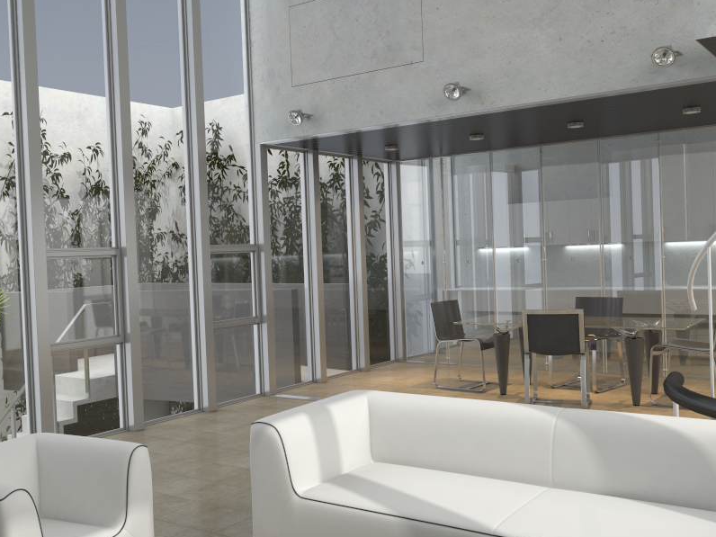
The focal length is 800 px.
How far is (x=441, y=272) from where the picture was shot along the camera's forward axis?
10350 mm

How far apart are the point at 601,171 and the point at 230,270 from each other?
4.36 m

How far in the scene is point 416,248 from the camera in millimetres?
10577

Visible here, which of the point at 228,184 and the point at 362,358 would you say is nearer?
the point at 228,184

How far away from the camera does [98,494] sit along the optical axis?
3.44 meters

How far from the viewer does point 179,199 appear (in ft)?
25.0

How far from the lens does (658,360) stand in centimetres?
788

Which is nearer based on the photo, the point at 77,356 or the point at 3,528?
the point at 3,528

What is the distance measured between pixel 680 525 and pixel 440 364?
7.20m

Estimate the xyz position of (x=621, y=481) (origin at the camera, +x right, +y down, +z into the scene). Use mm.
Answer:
(1174, 952, 3597)

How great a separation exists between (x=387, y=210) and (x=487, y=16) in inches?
161

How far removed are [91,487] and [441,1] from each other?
5334 mm

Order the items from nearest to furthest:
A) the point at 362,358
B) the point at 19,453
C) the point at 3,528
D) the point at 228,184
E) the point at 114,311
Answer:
the point at 3,528, the point at 19,453, the point at 114,311, the point at 228,184, the point at 362,358

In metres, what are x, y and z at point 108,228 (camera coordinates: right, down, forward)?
(-2.18, -0.35, 6.91)

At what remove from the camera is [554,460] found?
3776 millimetres

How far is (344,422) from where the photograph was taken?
4.23 metres

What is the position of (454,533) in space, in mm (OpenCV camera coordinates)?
(399, 1097, 3308)

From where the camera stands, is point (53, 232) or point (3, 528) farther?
point (53, 232)

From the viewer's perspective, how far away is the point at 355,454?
4.24 meters

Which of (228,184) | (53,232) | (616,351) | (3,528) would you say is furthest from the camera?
(616,351)

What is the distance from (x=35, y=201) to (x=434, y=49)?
3.67m

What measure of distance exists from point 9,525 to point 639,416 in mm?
2686

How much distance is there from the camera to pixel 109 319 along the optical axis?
690 cm
